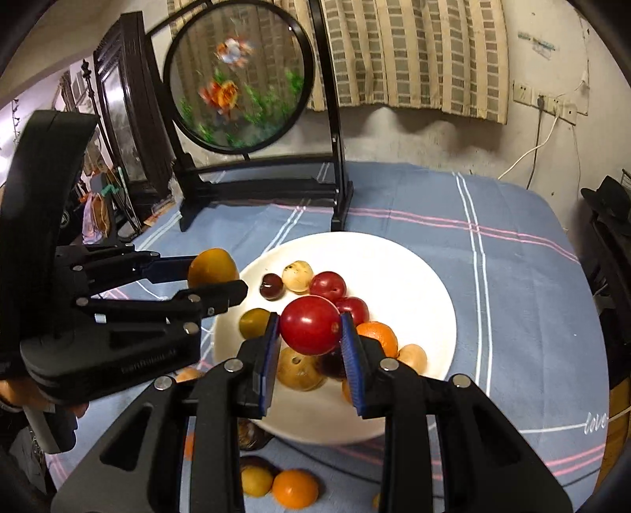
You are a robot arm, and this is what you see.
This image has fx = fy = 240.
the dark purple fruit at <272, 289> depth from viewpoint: 28.4 cm
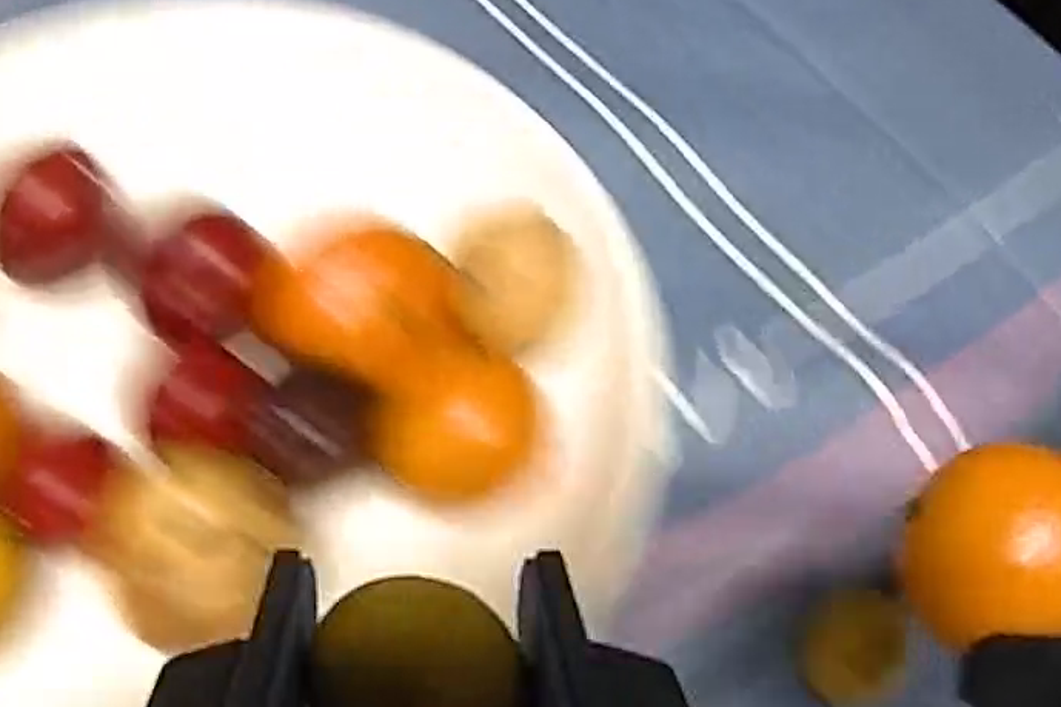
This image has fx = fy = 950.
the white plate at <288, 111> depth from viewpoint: 29.0 cm
